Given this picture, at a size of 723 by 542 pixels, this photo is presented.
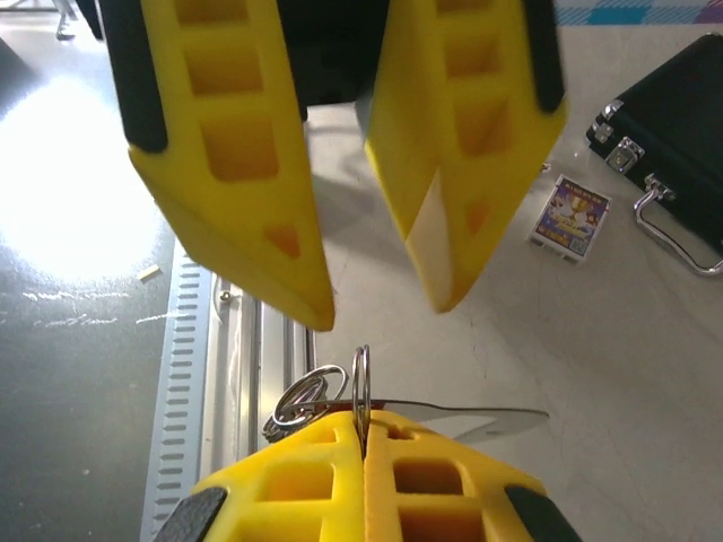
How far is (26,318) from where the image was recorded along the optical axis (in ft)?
1.333

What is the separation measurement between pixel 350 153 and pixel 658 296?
354mm

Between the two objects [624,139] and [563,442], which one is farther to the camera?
[624,139]

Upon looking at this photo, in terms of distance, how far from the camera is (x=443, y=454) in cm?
7.2

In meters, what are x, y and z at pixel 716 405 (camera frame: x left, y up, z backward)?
(-0.327, -0.121, -0.399)

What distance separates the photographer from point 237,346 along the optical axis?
1.329 ft

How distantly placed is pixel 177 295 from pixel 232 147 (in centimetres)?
38.9

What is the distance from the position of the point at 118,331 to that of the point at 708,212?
58.6 centimetres

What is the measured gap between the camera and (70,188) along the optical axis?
469 mm

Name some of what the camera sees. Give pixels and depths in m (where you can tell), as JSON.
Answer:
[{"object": "flat silvery blade", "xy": [475, 417], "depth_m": 0.387}, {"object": "keyring", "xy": [358, 385]}]

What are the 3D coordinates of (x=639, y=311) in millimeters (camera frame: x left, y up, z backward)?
(-280, -38, -435)

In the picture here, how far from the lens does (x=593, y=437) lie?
38.3 centimetres

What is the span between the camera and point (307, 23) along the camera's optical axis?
10.5cm

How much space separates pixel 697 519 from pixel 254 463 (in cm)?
44.6

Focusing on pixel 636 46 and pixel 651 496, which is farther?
pixel 636 46

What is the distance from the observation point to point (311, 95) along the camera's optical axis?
123 mm

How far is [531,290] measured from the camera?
44.0 cm

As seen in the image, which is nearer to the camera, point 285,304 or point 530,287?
point 285,304
